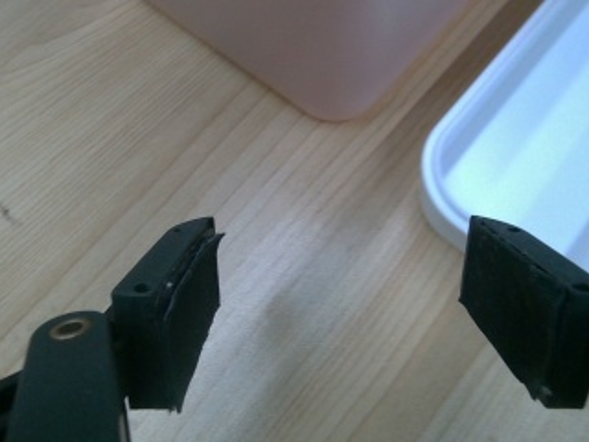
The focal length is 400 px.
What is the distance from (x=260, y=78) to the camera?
180 millimetres

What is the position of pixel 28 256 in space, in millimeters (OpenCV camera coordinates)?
(-110, 15, 166)

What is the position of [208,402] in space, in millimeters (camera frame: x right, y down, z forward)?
(-31, 65, 144)

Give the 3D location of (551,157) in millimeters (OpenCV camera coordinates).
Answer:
(107, -26, 164)

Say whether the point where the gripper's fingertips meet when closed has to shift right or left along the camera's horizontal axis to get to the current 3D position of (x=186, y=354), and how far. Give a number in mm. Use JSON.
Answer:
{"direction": "left", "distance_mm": 32}

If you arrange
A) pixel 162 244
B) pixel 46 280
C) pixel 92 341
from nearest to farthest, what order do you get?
1. pixel 92 341
2. pixel 162 244
3. pixel 46 280

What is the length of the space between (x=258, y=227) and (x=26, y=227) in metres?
0.10

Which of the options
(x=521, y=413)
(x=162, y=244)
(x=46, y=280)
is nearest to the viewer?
(x=162, y=244)

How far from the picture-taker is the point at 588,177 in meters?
0.16

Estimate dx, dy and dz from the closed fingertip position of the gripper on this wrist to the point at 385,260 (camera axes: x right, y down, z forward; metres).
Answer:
(0.024, 0.008, 0.042)

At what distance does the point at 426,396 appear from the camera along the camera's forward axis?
13.9 cm

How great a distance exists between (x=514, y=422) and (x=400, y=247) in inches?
2.81

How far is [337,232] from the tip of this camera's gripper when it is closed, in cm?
4.7

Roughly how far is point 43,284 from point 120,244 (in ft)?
0.11

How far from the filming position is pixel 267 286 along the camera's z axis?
155mm

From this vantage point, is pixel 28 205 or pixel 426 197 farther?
pixel 28 205

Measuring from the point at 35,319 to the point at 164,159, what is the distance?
0.268ft

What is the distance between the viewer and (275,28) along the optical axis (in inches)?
5.74

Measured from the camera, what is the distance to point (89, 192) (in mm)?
173

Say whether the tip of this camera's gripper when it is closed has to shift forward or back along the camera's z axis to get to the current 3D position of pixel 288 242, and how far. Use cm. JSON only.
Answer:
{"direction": "forward", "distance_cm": 4.7}

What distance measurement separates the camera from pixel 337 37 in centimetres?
13.6

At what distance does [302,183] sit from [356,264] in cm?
4.0

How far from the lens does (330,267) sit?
6.14 inches

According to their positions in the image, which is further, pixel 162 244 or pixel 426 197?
pixel 426 197

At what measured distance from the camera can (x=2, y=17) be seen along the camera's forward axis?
0.21 metres

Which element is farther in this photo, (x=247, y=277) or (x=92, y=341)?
(x=247, y=277)
